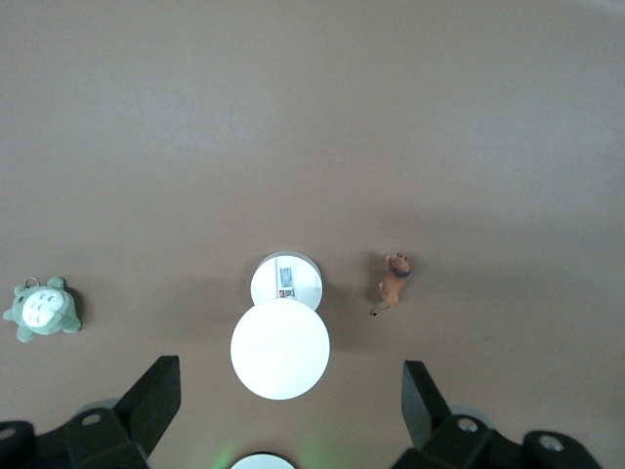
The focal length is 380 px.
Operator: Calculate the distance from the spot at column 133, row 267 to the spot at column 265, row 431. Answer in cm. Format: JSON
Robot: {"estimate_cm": 38.2}
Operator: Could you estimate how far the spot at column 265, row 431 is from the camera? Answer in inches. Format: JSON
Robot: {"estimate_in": 27.6}
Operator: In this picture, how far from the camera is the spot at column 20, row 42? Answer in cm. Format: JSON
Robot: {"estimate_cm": 56.8}
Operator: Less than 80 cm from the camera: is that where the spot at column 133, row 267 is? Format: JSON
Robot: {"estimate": true}
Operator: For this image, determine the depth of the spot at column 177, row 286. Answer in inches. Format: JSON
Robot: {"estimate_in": 25.4}
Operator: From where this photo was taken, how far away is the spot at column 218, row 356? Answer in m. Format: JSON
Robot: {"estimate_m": 0.672}
